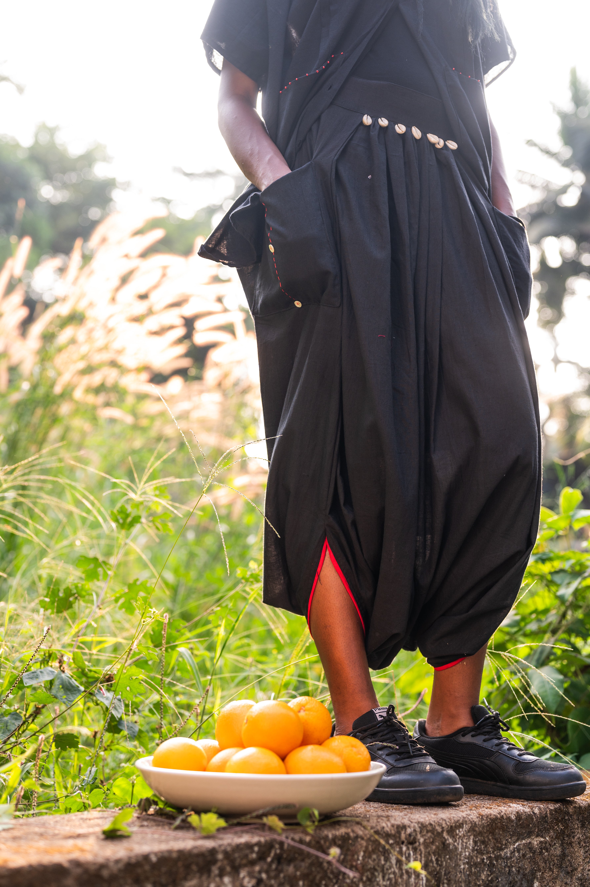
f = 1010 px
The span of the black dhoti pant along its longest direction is 90 cm.
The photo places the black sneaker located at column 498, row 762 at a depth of 150 cm.
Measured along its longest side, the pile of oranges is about 25 cm.
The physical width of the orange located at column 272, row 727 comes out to 7 cm.
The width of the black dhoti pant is 42 cm.
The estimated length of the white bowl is 25 cm.
